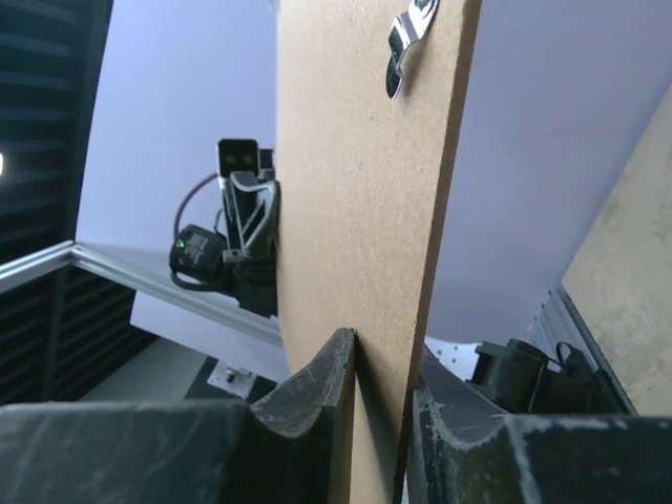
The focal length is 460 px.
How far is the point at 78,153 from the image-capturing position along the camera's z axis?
3.13m

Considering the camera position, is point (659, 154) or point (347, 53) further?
point (659, 154)

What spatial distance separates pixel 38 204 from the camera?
300.0 cm

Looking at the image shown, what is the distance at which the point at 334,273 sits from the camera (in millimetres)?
177

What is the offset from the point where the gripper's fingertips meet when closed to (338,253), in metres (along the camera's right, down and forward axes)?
(-0.013, -0.028, 0.021)

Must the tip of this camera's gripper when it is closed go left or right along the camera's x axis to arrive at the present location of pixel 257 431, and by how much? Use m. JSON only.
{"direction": "left", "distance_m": 0.021}

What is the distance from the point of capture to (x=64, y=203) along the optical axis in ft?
10.39

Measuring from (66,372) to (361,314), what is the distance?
379.2cm

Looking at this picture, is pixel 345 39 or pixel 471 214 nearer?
pixel 345 39

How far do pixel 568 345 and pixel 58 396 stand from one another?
360.9cm

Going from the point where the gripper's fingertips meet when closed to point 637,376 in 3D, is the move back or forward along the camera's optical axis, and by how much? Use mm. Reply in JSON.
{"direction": "forward", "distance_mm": 316}

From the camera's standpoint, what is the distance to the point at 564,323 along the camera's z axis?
2.295ft

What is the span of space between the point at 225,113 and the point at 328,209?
2.363 feet

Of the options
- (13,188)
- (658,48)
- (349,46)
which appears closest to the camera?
(349,46)

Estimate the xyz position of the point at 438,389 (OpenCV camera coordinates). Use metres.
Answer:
(0.020, 0.027, 0.088)

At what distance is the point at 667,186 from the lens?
54.5cm

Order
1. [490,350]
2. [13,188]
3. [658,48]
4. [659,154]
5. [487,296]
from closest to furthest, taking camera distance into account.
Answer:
[490,350], [659,154], [658,48], [487,296], [13,188]

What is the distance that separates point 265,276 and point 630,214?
523 millimetres

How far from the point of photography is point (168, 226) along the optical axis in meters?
0.95

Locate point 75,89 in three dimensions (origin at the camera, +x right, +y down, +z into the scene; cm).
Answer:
(-159.1, -99.6, 298.1)

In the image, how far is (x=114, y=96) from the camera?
883mm

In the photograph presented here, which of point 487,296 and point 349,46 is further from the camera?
point 487,296

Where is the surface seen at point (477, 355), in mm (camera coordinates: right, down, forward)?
(179, 131, 559)

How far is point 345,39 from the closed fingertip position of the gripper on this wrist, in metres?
0.10

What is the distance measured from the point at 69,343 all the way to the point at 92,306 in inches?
11.12

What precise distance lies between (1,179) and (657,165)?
3.16 metres

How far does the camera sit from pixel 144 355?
3934 mm
